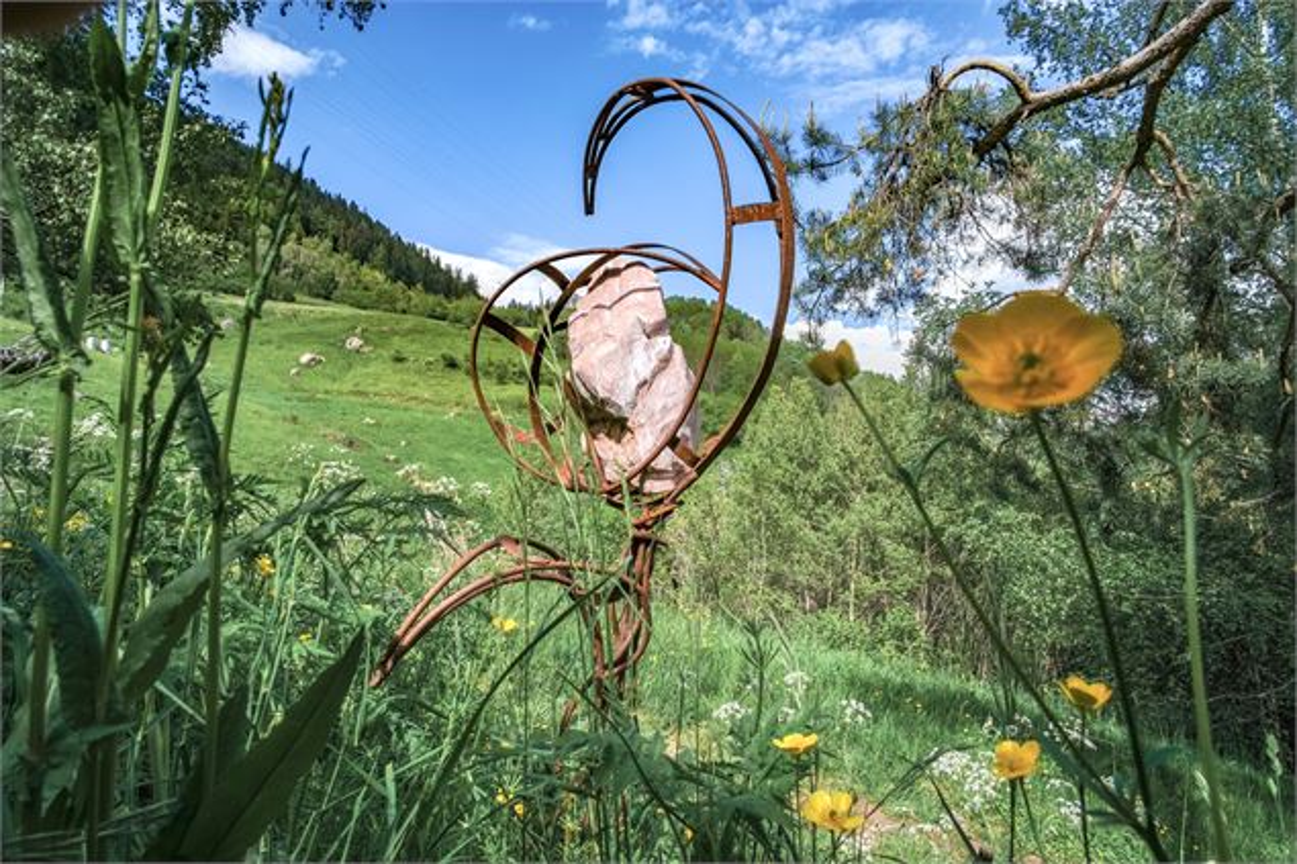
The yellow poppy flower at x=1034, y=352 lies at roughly 18.6 cm from the camera.
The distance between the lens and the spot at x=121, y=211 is 19.0 cm.
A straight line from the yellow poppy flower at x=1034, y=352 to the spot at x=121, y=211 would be 15.1 cm long.
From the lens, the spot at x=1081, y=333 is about 18.6 cm away.
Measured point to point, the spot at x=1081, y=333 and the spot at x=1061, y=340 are 0.3 cm apart.
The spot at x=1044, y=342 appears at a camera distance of 18.7 cm.
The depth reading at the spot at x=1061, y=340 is 18.7 cm.
